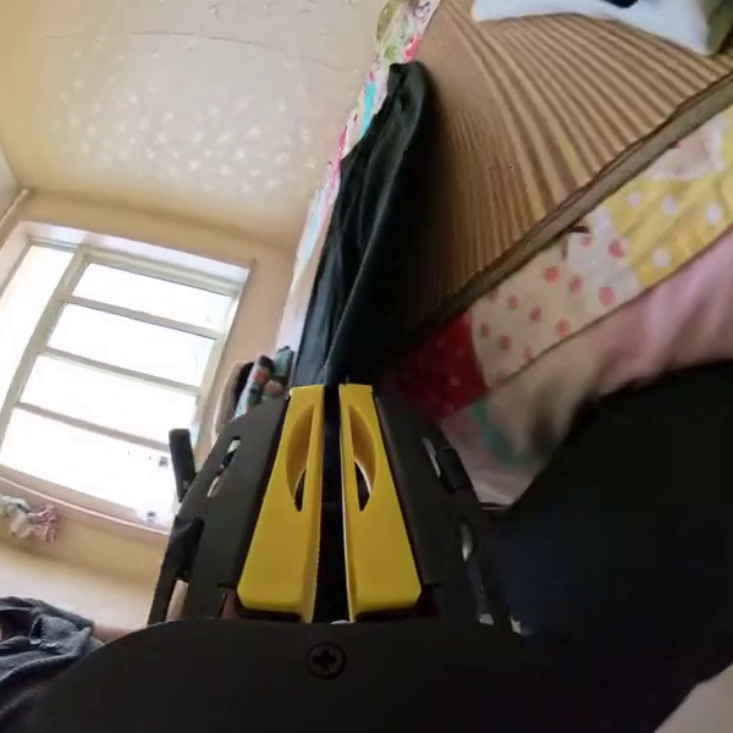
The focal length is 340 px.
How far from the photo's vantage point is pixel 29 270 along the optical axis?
1807mm

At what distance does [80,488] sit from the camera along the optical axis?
151.8 cm

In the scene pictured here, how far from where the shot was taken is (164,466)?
69.88 inches

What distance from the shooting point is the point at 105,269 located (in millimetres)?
2081

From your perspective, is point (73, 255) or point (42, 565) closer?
point (42, 565)

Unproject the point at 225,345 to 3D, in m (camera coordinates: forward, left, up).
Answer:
(2.003, 0.869, 0.143)

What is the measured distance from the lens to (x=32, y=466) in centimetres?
143.1

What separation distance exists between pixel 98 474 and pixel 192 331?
1134mm

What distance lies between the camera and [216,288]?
2.330m

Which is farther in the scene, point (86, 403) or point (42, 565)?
point (86, 403)

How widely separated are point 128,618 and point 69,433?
51.09 inches

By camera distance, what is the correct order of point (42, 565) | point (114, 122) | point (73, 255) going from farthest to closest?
point (73, 255) > point (114, 122) > point (42, 565)

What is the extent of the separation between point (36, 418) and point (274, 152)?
2.244 metres

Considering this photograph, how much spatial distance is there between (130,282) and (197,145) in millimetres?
1135

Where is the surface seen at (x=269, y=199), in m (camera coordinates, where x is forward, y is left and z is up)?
(2.022, 0.599, 1.087)

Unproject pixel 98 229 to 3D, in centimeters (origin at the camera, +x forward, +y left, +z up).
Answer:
(190.1, 190.0, 105.6)

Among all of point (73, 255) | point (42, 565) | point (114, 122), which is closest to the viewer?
point (42, 565)

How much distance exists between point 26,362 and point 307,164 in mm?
2280

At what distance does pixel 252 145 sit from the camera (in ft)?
5.433

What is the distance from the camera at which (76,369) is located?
5.797 ft

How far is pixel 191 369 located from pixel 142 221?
118.7 cm

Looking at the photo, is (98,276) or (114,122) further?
(98,276)

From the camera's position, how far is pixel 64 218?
181.2 cm
